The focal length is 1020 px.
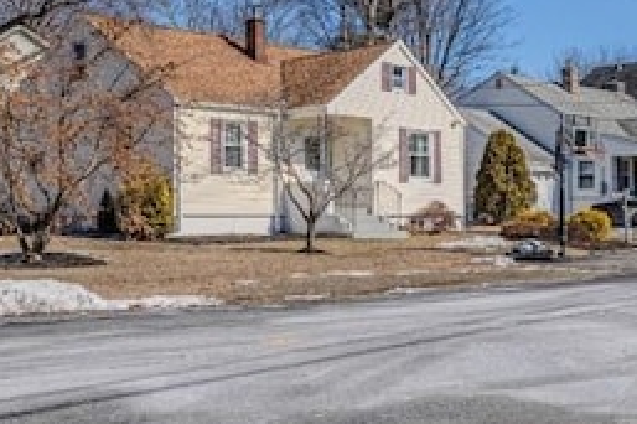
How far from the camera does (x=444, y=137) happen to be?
3400 centimetres

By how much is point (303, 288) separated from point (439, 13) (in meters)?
39.0

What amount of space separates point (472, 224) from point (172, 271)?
2054 centimetres

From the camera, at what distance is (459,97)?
50.1m

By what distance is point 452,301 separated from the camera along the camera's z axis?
14.3 metres

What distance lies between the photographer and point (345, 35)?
166 feet

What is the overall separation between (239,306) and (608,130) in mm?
37461

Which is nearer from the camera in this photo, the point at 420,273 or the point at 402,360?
the point at 402,360

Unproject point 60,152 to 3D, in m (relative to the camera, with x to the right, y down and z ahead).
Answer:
(-4.61, -1.06, 18.01)

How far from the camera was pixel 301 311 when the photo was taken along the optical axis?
42.9ft

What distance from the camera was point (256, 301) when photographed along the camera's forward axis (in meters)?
14.5

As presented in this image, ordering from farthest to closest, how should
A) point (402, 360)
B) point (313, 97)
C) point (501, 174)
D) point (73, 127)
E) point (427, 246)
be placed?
point (501, 174) > point (313, 97) > point (427, 246) > point (73, 127) > point (402, 360)

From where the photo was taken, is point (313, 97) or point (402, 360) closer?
point (402, 360)

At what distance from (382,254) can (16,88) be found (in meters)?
8.98

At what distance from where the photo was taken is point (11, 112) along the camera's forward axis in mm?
17569

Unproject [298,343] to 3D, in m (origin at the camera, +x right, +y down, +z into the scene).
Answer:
(-0.20, 1.25, 9.88)

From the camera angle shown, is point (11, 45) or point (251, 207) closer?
point (11, 45)

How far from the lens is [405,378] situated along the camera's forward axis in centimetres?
812

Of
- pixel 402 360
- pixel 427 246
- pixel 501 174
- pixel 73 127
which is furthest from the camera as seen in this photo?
pixel 501 174

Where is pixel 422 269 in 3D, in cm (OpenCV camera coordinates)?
(193, 105, 1952)

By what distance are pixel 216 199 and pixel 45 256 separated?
33.7 feet

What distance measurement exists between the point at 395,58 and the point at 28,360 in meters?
24.5

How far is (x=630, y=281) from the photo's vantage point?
18.0 metres
